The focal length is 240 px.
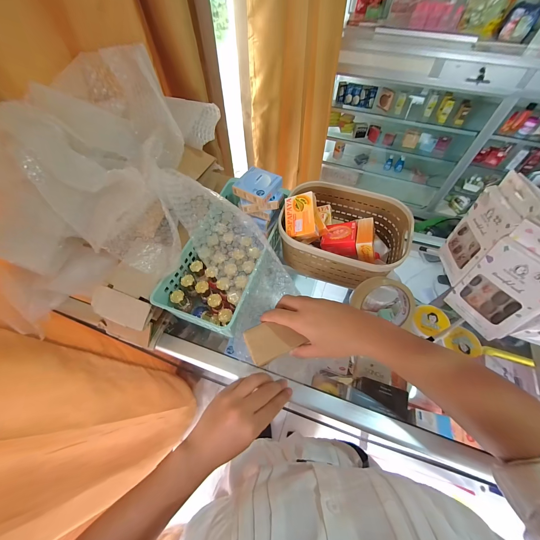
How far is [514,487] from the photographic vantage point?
248 millimetres

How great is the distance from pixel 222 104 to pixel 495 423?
32.80 inches

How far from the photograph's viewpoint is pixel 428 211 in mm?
1759

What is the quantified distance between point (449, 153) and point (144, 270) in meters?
1.82

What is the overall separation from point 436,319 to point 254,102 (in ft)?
2.97

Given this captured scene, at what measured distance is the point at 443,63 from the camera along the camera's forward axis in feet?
3.75

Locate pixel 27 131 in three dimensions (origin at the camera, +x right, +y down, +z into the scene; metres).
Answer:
(-0.373, -0.213, 0.367)

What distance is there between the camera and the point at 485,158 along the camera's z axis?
139.4 cm

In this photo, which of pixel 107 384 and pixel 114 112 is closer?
pixel 114 112

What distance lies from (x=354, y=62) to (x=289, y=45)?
0.85 m

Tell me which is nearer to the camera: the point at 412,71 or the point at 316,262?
the point at 316,262

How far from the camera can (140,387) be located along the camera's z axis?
0.81 meters

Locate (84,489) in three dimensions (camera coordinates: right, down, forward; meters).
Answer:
(-0.461, 0.543, 0.591)

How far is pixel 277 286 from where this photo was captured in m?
0.42

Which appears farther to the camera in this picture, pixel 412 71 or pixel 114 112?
pixel 412 71

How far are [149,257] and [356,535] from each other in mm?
414

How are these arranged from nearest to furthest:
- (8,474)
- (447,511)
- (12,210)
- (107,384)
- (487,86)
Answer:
(447,511) → (12,210) → (8,474) → (107,384) → (487,86)

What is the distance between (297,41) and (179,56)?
1.851ft

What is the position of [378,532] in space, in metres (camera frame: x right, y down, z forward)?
(0.088, 0.214, 0.194)

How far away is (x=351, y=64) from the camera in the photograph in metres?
1.40

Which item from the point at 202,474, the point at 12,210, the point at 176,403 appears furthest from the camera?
the point at 176,403

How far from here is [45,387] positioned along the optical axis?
492mm

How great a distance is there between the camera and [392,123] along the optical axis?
145.4cm
